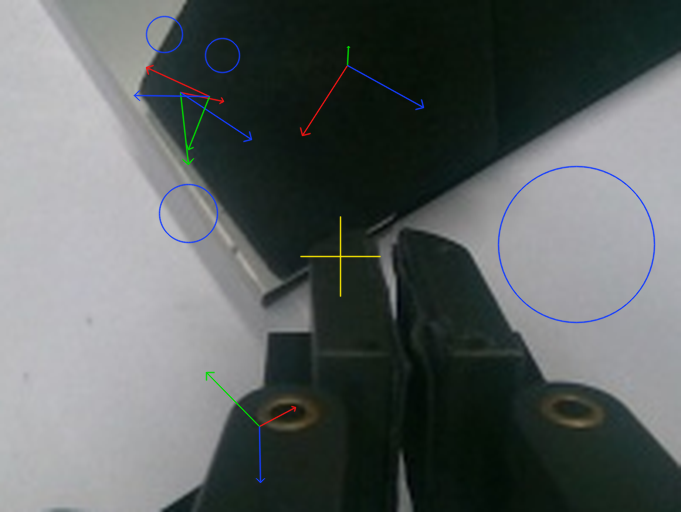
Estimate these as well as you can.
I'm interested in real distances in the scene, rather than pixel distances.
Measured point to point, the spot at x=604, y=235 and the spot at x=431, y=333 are 3 in apart.
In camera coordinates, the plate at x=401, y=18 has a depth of 6 in.
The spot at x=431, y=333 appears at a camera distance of 3 in.
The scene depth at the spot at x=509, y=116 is 6 in.
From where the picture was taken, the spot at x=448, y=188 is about 6 in away.
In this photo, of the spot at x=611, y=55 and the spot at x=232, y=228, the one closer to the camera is the spot at x=232, y=228.
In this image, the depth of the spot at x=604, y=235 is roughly 5 in.
